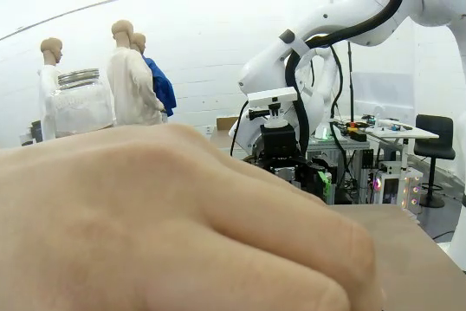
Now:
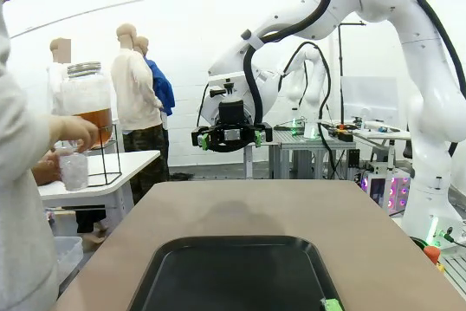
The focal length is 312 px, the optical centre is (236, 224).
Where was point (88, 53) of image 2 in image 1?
[82, 52]
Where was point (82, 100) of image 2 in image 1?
[79, 115]
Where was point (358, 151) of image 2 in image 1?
[371, 151]
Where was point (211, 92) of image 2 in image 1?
[251, 113]
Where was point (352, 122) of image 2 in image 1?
[363, 119]
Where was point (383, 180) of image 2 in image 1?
[396, 180]
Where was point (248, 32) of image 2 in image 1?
[289, 33]
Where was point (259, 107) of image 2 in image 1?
[305, 129]
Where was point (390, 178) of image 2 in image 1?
[403, 178]
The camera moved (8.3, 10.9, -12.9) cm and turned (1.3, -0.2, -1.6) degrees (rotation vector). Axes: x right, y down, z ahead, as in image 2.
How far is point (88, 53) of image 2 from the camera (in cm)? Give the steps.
Match in image 1: (82, 52)
Lens distortion: too large to triangulate
Depth by eye ≈ 340.8 cm
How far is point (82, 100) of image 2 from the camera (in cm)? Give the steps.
Match in image 1: (79, 115)
Lens distortion: too large to triangulate
Depth by eye ≈ 78.1 cm
